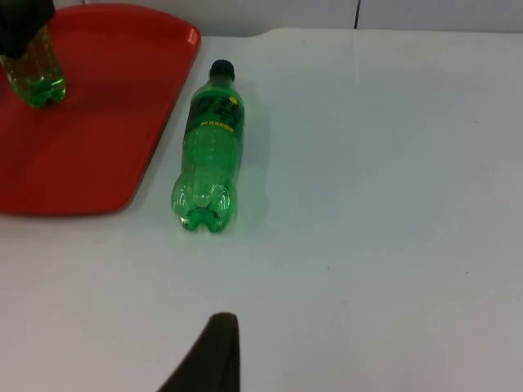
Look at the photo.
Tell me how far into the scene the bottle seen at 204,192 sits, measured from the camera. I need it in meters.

Around 0.462 m.

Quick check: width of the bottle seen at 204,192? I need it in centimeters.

Around 5.9 cm.

